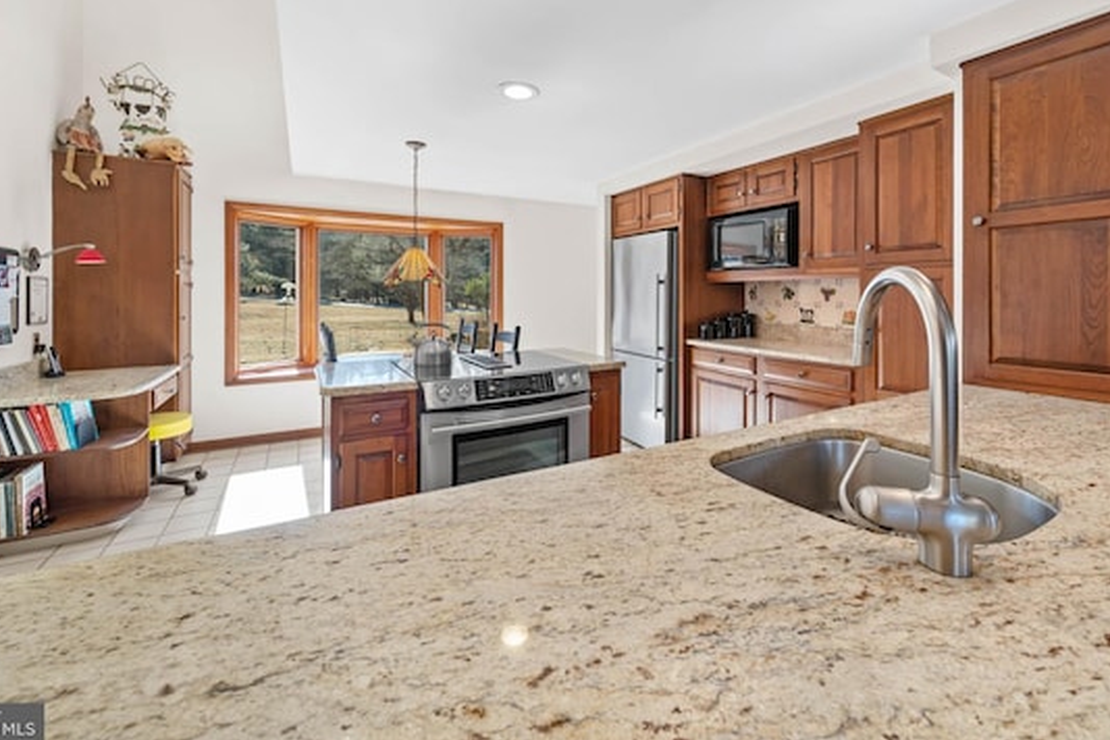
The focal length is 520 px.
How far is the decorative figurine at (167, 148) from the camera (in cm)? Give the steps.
Edge pixels: (135, 146), (192, 156)
Physical size ≈ 34.0 cm
Size in pixels = √((192 - 135)² + (156 - 146)²) = 58 px
Depth = focal length × physical size / size in pixels = 520 × 34.0 / 58 = 304.8 cm
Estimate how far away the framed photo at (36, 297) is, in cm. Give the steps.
Edge pixels: (37, 274), (37, 326)
Physical size ≈ 27.0 cm
Size in pixels = 326 - 274 = 52 px
Depth = focal length × physical size / size in pixels = 520 × 27.0 / 52 = 270.0 cm
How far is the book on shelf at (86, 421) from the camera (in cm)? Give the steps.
Edge pixels: (80, 400), (89, 444)
Physical size ≈ 21.9 cm
Size in pixels = √((89 - 80)² + (444 - 400)²) = 45 px
Depth = focal length × physical size / size in pixels = 520 × 21.9 / 45 = 253.1 cm
